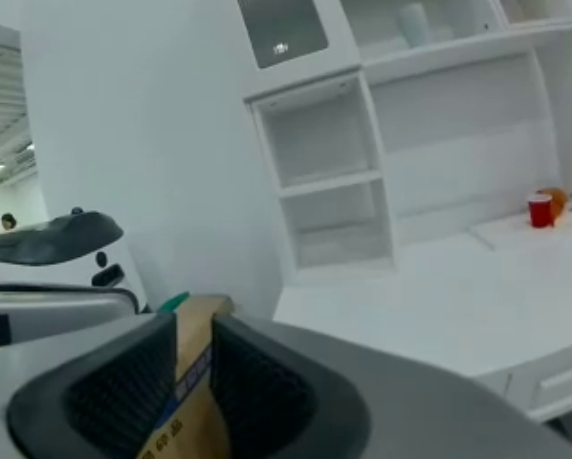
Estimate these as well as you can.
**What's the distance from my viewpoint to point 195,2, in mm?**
It's 773 millimeters away.

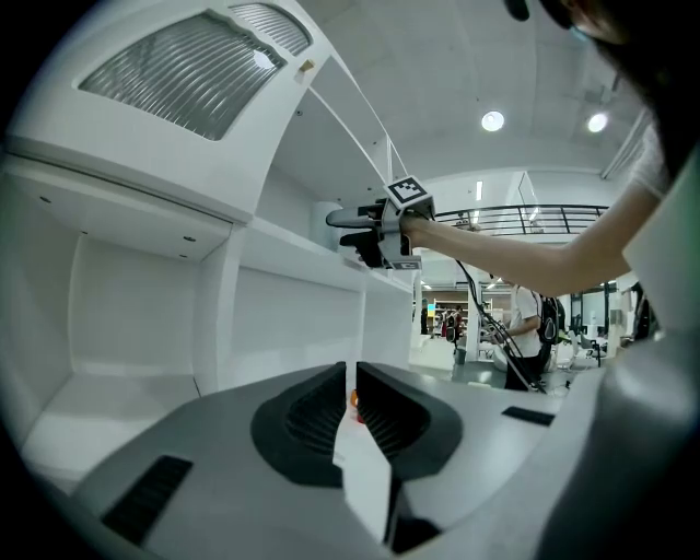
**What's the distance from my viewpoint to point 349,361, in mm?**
It's 716 millimeters away.

